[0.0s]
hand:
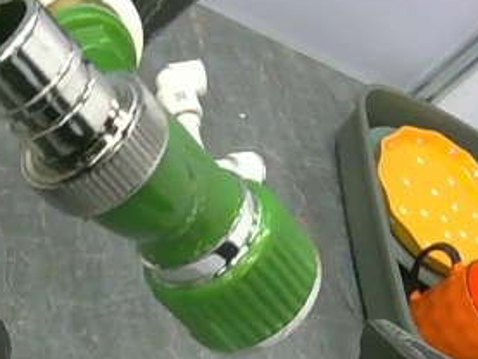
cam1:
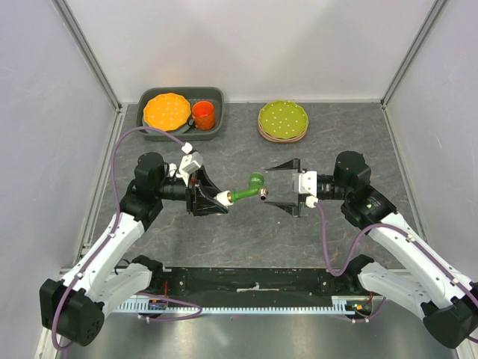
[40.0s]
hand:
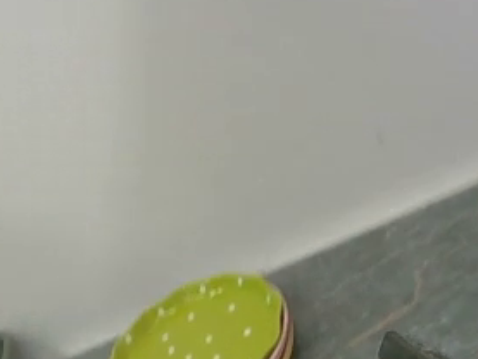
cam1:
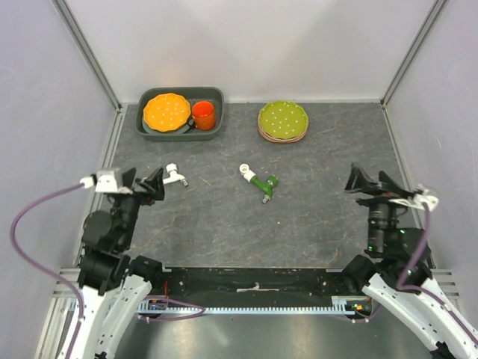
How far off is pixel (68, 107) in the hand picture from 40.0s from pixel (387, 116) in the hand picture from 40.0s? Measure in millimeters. about 341mm
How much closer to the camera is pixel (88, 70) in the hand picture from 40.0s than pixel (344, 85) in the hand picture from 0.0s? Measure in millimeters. 154mm
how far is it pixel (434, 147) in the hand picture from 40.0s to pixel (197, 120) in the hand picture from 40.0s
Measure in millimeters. about 260mm
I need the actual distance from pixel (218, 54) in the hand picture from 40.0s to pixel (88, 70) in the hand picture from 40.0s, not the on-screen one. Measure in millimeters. about 135mm
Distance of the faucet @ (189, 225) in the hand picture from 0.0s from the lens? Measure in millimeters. about 126mm
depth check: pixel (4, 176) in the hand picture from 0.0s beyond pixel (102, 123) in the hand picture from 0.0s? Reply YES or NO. YES
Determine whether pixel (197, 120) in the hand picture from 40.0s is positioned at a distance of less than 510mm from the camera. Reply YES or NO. NO
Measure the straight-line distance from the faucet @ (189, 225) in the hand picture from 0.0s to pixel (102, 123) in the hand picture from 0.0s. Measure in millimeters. about 33mm
